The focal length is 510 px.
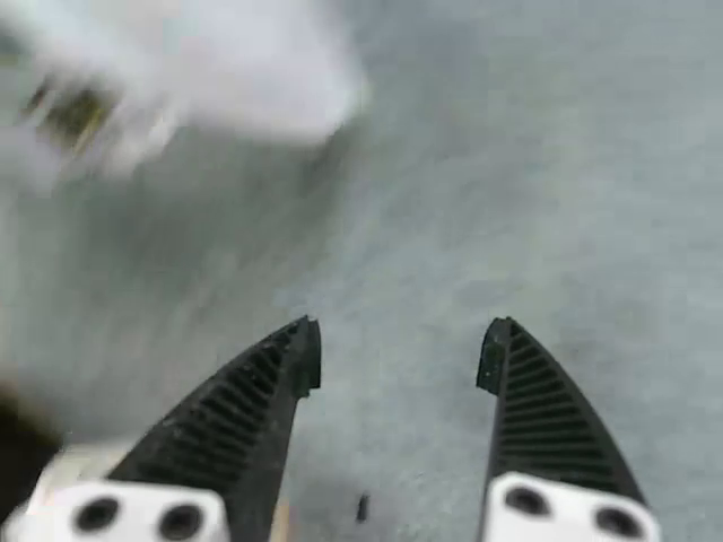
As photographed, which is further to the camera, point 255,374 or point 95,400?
point 95,400

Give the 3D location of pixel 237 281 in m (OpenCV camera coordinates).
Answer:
(-0.053, 0.008, 0.232)

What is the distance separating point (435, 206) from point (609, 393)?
135mm

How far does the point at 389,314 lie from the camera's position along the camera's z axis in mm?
244

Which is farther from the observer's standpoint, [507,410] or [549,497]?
[507,410]

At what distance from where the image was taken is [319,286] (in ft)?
0.779

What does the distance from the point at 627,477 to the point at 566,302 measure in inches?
7.34

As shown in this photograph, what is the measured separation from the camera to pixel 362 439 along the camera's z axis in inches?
9.93

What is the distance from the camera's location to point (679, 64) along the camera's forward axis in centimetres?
24.9

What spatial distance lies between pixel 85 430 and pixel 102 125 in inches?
5.31

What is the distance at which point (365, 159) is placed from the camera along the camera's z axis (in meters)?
0.232

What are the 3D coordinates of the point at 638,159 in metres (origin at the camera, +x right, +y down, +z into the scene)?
(0.138, -0.051, 0.251)

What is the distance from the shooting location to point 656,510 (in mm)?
282

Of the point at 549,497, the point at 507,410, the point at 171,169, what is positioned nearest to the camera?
the point at 549,497

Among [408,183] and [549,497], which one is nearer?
[549,497]

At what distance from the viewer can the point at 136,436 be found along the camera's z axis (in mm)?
237

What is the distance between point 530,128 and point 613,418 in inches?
6.14

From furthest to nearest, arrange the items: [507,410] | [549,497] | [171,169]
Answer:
[171,169] → [507,410] → [549,497]

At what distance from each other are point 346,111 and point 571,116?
4.25 inches

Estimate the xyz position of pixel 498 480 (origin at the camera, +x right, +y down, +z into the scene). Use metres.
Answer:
(0.022, 0.034, 0.080)

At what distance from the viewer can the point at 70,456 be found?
0.764 ft

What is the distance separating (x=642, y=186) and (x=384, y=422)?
171 millimetres

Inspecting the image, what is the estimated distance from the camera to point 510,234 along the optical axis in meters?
0.246
